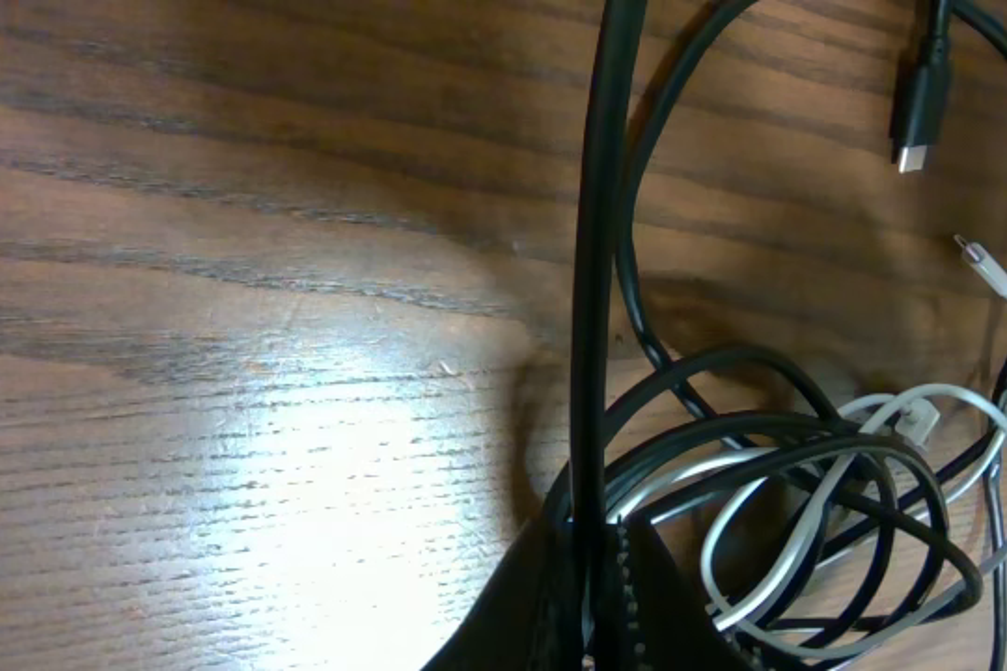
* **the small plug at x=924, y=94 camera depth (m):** 0.153
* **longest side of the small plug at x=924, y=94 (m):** 0.033
